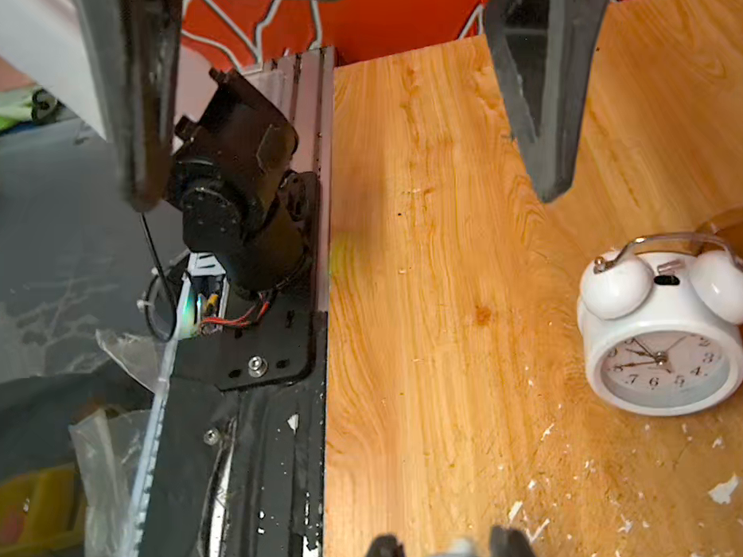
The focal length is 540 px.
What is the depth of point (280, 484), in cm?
34.0
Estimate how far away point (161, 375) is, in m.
0.400
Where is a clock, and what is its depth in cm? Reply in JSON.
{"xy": [666, 304], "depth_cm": 26.7}
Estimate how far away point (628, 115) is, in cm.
48.8
